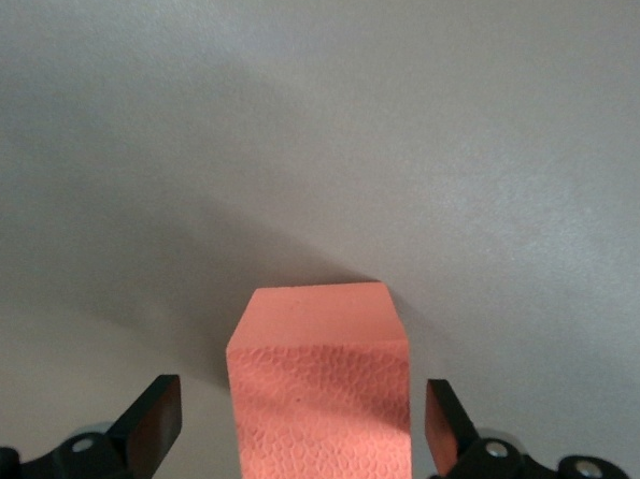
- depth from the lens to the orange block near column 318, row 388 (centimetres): 13.2
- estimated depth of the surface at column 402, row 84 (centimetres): 17.2
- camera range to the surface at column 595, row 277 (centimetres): 18.6
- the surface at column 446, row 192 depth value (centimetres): 18.0
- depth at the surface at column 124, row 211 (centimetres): 18.7
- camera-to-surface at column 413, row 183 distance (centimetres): 18.0
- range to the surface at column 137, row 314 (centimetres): 19.6
